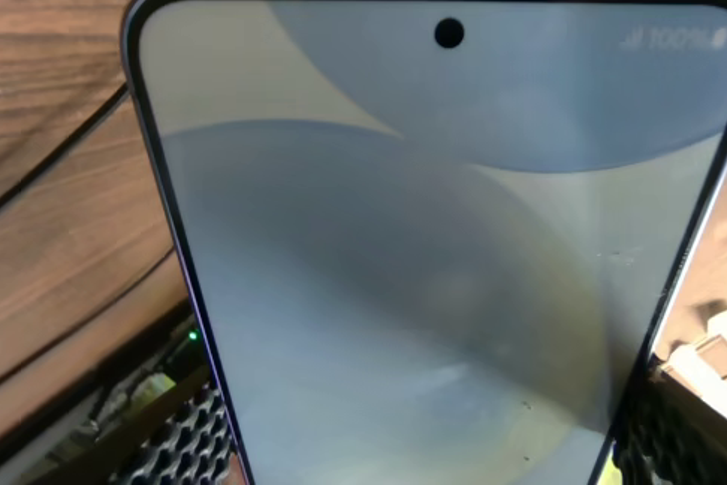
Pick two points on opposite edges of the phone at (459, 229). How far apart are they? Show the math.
Actual size ≈ 8.2 cm
Endpoints: (172, 229), (699, 229)
Size in pixels = 699 − 172 = 527 px
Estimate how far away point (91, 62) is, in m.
0.182
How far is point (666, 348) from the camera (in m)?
0.976
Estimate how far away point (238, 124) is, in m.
0.067
